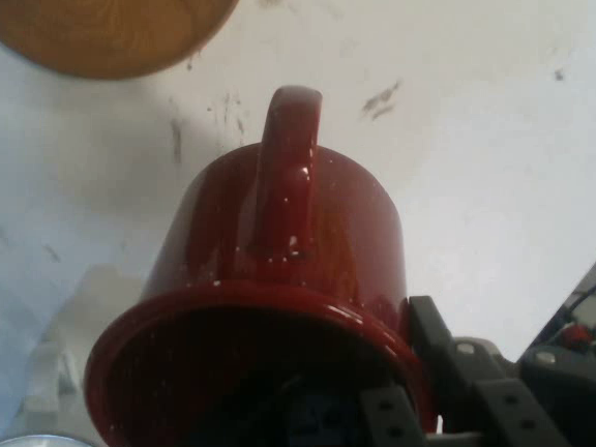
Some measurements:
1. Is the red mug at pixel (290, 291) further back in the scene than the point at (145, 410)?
no
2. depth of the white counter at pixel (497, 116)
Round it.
35 cm
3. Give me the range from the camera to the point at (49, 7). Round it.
31 cm
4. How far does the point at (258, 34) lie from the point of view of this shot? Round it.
33 cm
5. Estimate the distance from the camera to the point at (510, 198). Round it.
36 cm
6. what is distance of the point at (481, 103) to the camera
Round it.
35 cm
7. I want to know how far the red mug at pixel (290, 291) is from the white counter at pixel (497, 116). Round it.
26 cm
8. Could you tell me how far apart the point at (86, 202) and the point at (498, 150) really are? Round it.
23 cm
